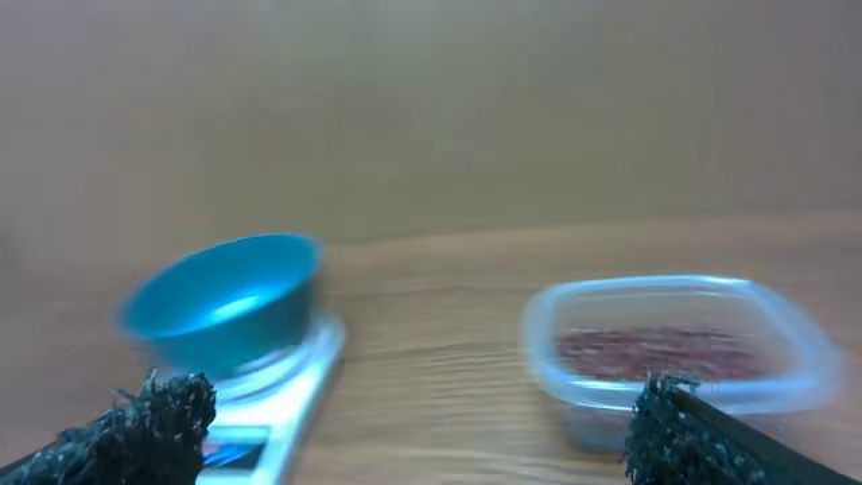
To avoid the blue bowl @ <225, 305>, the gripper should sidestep right.
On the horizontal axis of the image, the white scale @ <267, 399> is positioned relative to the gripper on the left.
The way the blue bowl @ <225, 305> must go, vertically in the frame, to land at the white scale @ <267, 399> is down.
